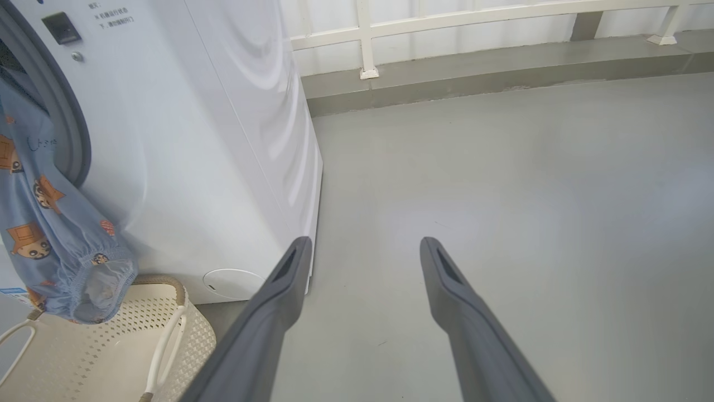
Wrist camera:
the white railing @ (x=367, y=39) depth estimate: 35.2 inches
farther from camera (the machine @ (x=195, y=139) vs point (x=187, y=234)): point (x=187, y=234)
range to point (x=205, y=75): 9.5 inches
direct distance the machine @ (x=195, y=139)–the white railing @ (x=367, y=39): 32.4 inches
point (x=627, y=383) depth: 12.3 inches
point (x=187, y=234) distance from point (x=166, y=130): 6.0 inches
